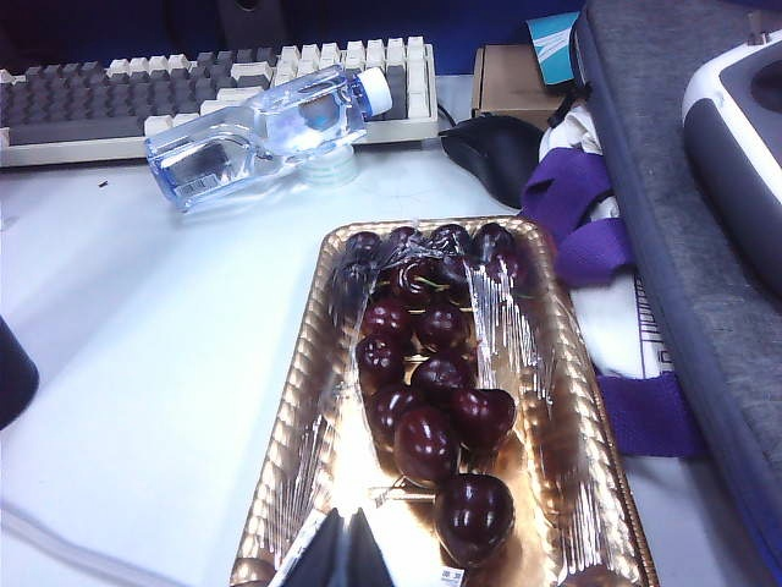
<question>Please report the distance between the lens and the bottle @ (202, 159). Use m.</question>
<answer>Its depth is about 0.404 m.</answer>
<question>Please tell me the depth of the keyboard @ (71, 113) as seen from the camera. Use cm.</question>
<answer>It's roughly 47.7 cm from the lens.</answer>
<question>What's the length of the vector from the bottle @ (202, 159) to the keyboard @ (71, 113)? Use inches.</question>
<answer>~6.5 in</answer>
